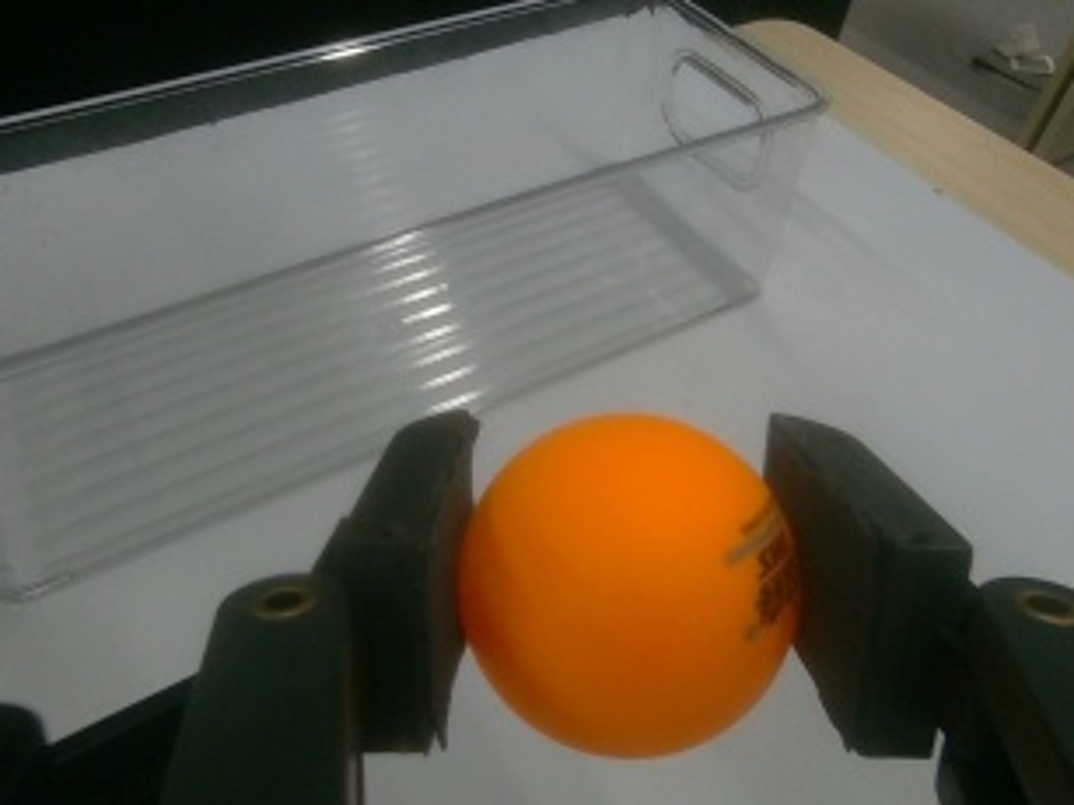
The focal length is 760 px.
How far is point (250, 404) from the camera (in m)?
0.200
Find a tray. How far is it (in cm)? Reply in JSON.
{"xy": [159, 285], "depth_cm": 26.0}
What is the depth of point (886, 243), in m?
0.294
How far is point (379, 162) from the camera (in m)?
0.271
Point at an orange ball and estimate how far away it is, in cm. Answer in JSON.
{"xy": [627, 558], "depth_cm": 7.0}
